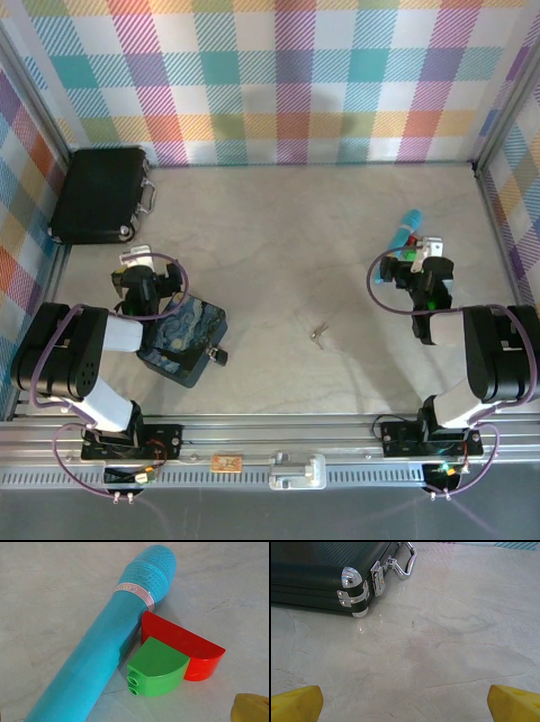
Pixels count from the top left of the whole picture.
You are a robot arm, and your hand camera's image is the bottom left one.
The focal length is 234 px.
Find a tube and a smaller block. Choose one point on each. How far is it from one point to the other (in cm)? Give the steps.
Tube: at (102, 673), depth: about 15.7 cm
Smaller block: at (158, 666), depth: about 15.2 cm
Gap in the image plane: about 3.7 cm
Depth gap = 15.7 - 15.2 = 0.5 cm
Distance = sqrt(gap in the image plane^2 + depth gap^2) = sqrt(3.7^2 + 0.5^2) = 3.7 cm
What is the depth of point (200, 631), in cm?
20.7
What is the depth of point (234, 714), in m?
0.093
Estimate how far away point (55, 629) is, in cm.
22.0
